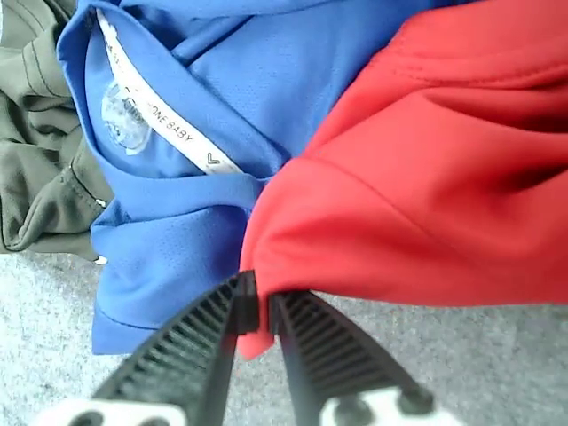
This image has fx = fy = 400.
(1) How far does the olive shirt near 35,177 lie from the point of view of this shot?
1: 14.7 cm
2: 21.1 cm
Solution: 2
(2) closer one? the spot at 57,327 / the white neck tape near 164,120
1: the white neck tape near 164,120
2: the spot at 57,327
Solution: 1
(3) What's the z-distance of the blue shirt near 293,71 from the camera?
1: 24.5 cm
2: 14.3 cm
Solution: 2
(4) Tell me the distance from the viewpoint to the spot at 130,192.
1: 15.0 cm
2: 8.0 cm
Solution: 1
